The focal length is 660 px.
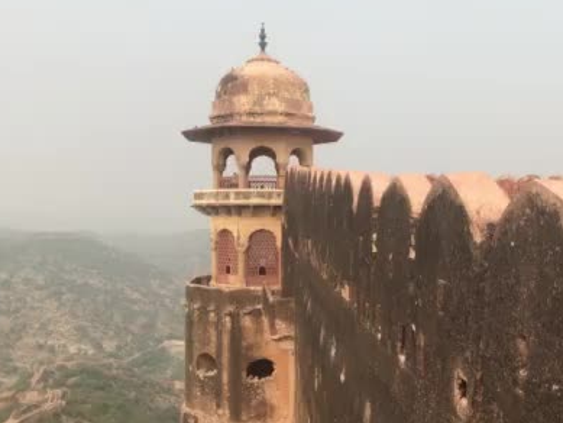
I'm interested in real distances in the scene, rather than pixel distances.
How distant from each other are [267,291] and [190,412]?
3.59 metres

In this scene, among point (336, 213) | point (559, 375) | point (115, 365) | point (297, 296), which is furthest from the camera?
point (115, 365)

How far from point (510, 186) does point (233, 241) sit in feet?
30.3

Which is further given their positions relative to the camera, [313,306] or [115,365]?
[115,365]

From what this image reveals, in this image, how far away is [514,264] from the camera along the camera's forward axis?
247 cm

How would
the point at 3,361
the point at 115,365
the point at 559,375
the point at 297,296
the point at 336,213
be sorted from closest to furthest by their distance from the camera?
the point at 559,375 < the point at 336,213 < the point at 297,296 < the point at 115,365 < the point at 3,361

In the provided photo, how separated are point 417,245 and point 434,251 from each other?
0.29 m

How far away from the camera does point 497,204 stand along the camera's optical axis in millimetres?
2910

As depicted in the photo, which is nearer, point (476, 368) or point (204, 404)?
point (476, 368)

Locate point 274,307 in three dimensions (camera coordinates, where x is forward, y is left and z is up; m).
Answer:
(14.34, 0.16, -2.10)

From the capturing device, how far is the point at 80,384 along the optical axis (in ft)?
168

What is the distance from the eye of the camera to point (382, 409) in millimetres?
4582

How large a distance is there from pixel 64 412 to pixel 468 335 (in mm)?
42119

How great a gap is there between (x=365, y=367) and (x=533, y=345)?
300cm

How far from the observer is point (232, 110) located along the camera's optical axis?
1618cm

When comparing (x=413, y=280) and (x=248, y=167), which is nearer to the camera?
(x=413, y=280)

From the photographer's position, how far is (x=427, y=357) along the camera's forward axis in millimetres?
3523

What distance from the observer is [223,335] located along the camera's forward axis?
1526cm

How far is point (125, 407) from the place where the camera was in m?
45.8

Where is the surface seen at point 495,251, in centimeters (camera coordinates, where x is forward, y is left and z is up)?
(264, -86, -16)

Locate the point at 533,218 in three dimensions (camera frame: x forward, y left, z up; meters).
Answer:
(2.34, -0.90, -0.02)

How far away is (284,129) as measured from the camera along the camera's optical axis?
1607 centimetres

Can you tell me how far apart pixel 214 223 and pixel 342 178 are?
1041cm
